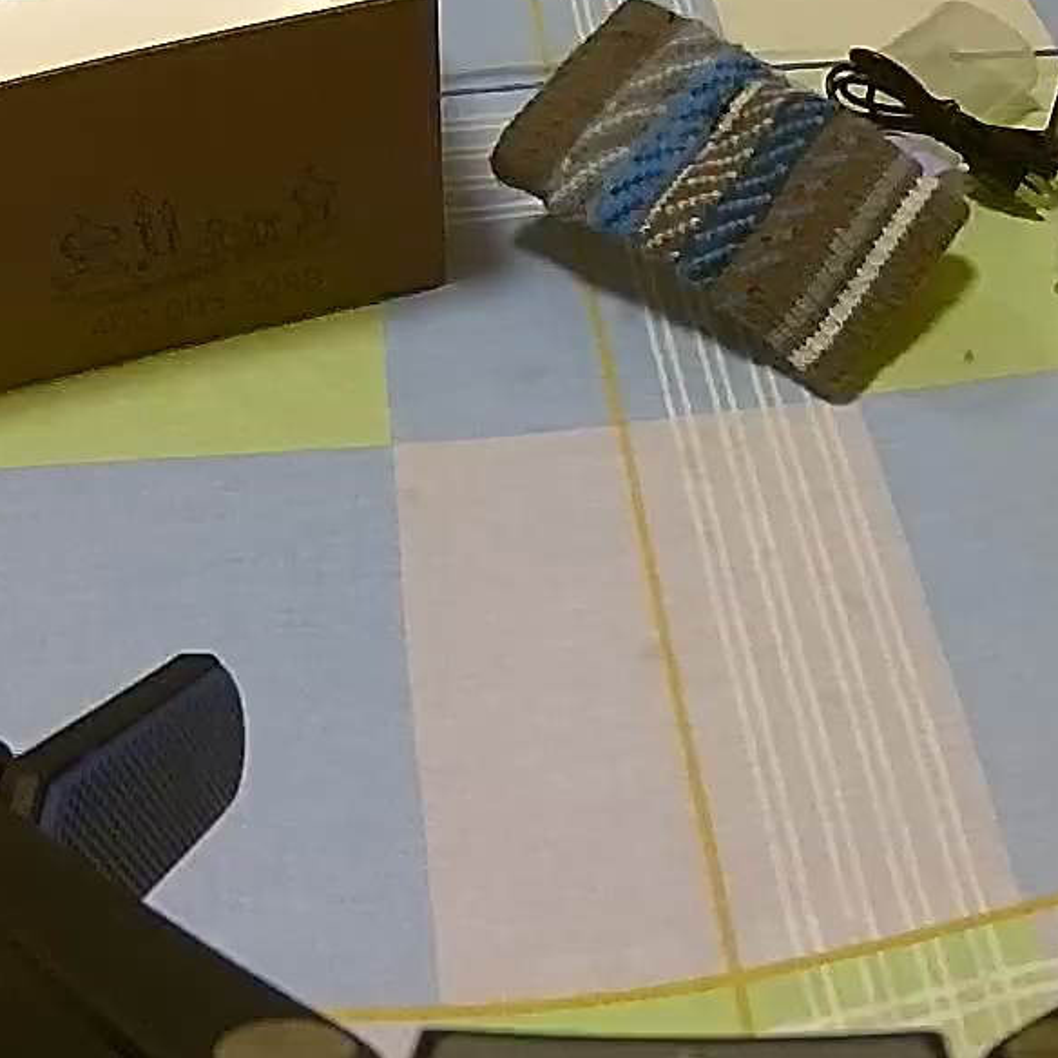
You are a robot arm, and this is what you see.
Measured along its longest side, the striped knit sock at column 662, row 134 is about 137 mm.
